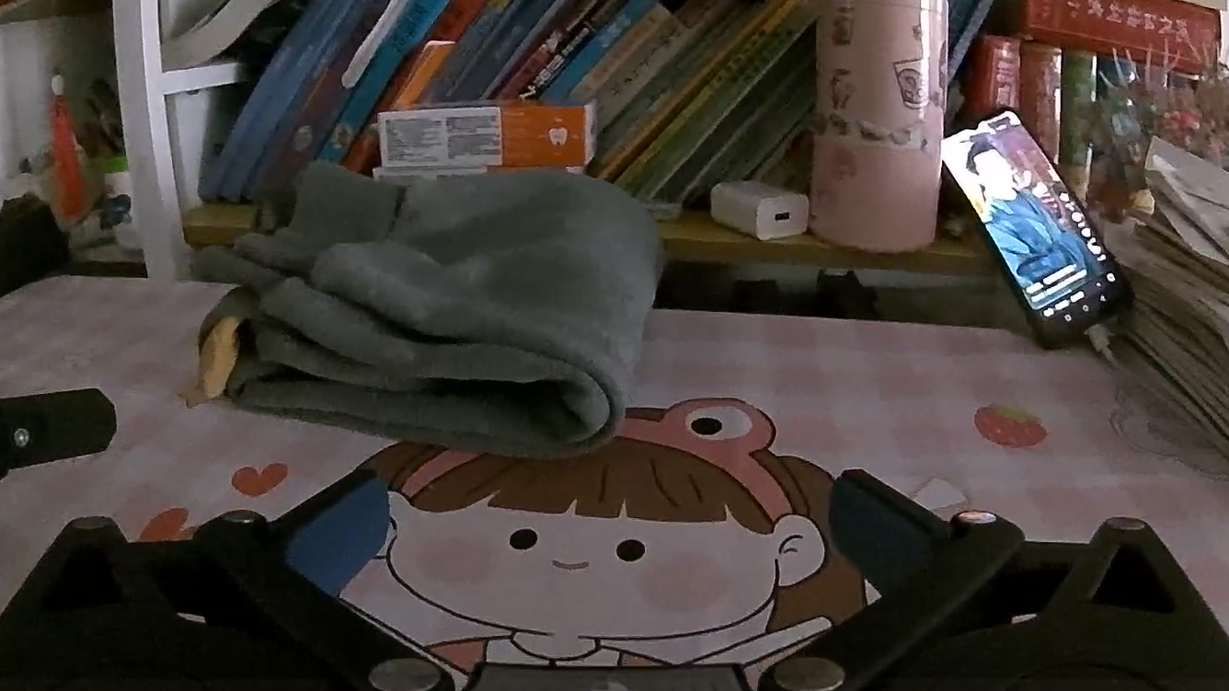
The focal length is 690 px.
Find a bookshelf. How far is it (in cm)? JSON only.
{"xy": [692, 237], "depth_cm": 42.7}
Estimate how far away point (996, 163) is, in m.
0.39
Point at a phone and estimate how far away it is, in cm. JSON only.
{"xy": [1070, 283], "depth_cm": 35.1}
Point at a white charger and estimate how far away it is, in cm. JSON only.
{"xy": [768, 213], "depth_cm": 41.0}
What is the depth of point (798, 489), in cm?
24.6
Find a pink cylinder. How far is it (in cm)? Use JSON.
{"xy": [881, 34], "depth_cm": 34.5}
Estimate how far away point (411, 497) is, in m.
0.25
